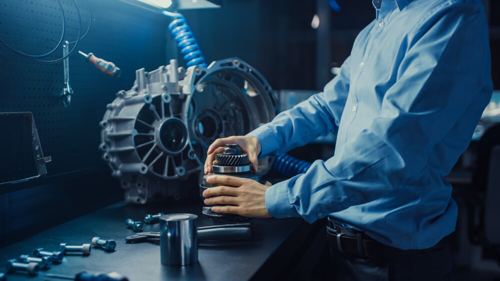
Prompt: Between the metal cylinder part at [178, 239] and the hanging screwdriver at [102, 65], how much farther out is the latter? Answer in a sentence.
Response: It's 45 cm farther away.

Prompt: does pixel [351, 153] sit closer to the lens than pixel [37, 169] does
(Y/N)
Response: Y

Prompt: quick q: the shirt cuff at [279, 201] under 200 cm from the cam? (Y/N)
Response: Y

